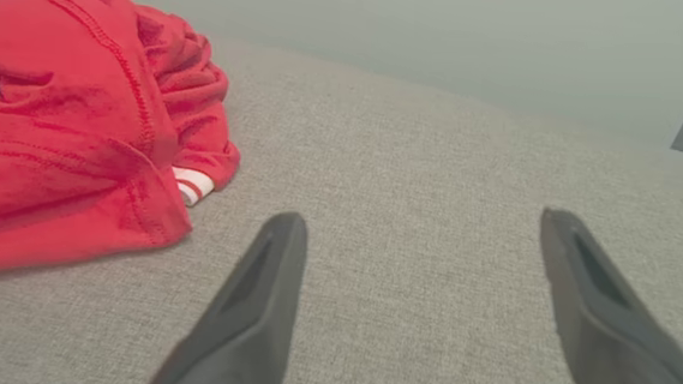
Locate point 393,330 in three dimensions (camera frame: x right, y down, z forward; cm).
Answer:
(2.1, 5.5, 24.2)

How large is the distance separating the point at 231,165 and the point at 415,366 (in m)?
0.139

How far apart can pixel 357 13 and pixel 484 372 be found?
0.572 metres

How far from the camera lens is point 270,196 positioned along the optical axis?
11.92 inches

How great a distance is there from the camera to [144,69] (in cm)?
28.4

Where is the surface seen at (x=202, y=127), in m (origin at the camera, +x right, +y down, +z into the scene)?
(-0.069, -0.032, 0.311)

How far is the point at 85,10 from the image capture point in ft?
0.955

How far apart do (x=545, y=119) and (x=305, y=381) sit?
0.312 metres

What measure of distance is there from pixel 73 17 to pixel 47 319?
5.45 inches

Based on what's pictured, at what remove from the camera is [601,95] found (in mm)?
723

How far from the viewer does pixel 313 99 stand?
0.409 m

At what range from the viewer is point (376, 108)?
0.413m

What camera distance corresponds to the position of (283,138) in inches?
13.88

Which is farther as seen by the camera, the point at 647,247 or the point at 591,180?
the point at 591,180

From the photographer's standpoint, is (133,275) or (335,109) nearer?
(133,275)

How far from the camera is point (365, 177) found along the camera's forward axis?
32.7cm

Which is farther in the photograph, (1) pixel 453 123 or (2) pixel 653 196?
(1) pixel 453 123

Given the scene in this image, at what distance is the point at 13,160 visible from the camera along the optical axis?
244mm

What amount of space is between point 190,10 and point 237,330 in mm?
743

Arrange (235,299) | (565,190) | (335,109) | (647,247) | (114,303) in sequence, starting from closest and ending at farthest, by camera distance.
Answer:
1. (235,299)
2. (114,303)
3. (647,247)
4. (565,190)
5. (335,109)

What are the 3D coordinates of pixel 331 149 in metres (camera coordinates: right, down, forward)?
(-0.005, -0.024, 0.348)

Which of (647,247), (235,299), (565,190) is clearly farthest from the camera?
(565,190)

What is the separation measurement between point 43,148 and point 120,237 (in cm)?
4.5
